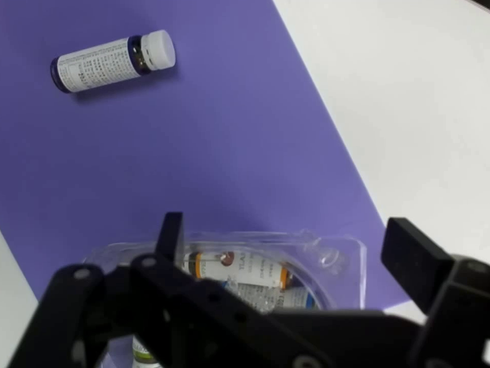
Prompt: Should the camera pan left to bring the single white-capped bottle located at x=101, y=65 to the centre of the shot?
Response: Yes.

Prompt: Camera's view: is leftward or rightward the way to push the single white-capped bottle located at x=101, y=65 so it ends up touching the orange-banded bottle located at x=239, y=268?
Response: Rightward.

